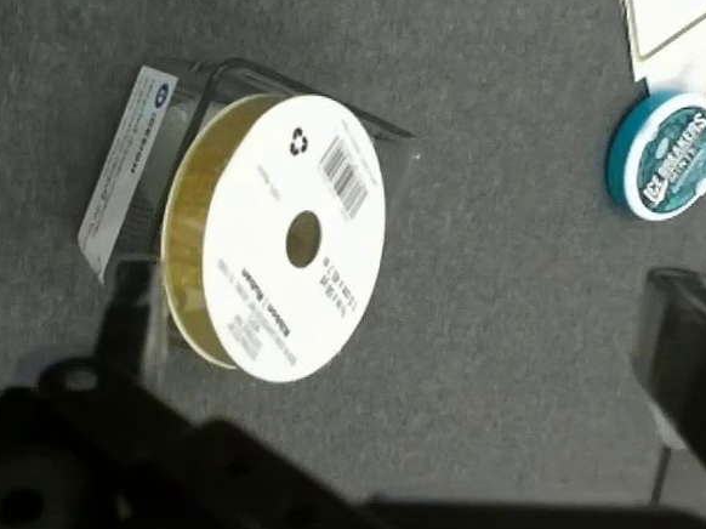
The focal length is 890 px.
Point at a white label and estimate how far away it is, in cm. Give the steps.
Location: (154, 84)
Endpoints: (88, 260), (160, 72)
Span in pixels = √((160 − 88)² + (260 − 72)²) = 201 px
Actual span ≈ 7.6 cm
Distance from the camera = focal length × actual span ÷ span in pixels = 890 × 7.6 ÷ 201 = 33.7 cm
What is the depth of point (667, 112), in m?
0.51
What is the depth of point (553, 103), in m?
0.49
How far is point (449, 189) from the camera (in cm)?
46.7
